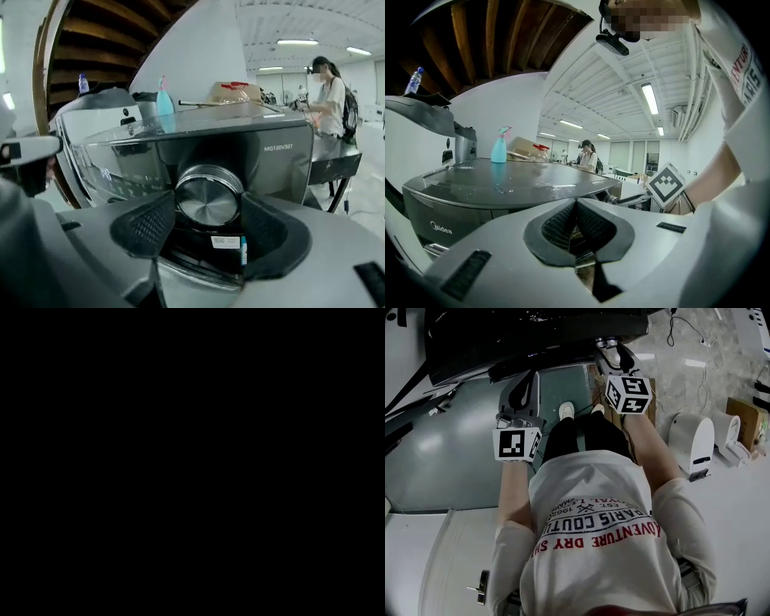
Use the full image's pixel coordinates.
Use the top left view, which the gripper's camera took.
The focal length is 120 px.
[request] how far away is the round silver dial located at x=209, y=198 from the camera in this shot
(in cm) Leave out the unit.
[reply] 9.4
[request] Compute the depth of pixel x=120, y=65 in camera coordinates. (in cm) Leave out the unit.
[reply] 120.9
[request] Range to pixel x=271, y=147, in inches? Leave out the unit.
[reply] 3.3
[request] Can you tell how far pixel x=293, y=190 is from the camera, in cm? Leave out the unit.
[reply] 9.3
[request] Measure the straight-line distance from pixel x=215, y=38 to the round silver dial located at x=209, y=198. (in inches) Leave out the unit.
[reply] 72.3
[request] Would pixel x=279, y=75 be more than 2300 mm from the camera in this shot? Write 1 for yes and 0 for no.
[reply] 1
